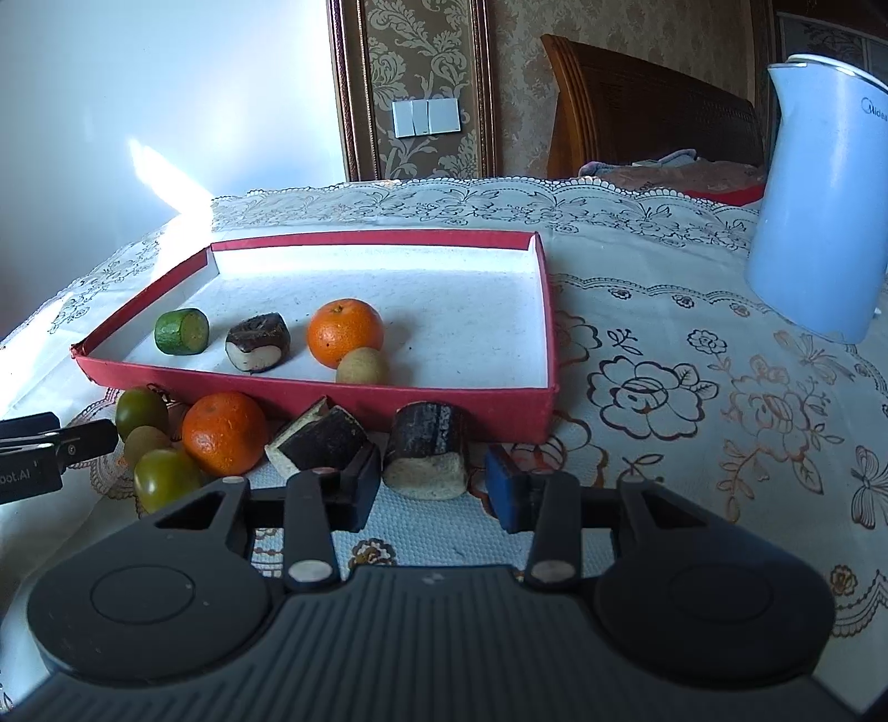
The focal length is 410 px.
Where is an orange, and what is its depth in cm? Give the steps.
Pixel: (347, 324)
Edges: (308, 345), (379, 315)
Apparent span = √((379 − 308)² + (345 − 315)²) = 77 px
Actual span ≈ 4.3 cm
Distance from the camera = focal length × actual span / apparent span = 410 × 4.3 / 77 = 22.9 cm
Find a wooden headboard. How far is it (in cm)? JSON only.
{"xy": [624, 109], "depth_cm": 106.6}
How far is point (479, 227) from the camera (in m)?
0.423
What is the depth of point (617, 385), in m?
0.207
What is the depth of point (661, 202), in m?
0.486
